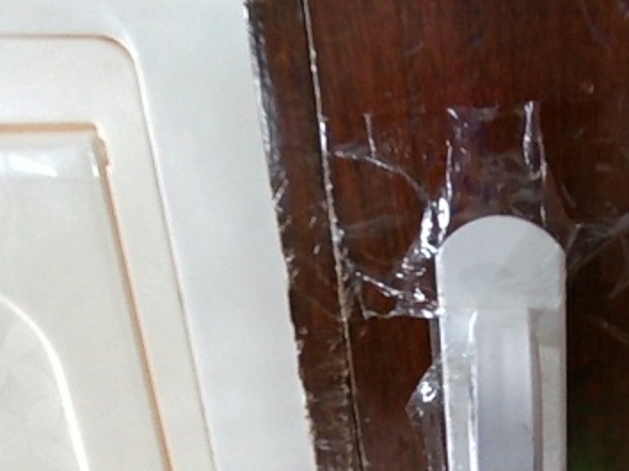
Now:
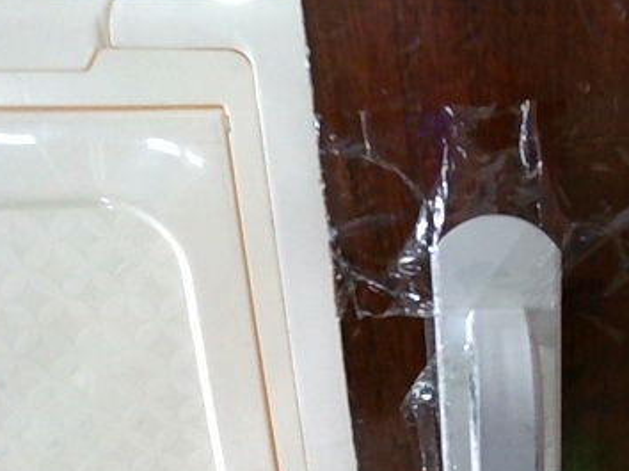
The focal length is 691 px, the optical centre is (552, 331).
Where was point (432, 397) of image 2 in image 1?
moved
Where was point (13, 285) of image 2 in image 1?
out of view
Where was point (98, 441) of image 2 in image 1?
out of view
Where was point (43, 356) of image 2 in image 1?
out of view
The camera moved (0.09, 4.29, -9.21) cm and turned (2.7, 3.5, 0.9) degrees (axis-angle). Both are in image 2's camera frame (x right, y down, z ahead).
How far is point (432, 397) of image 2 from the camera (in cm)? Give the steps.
Match in image 1: it moved, so can't triangulate
Depth by eye ≈ 17.4 cm
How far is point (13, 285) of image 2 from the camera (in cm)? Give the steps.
Match in image 1: out of view, so can't triangulate
Depth by eye ≈ 25.7 cm
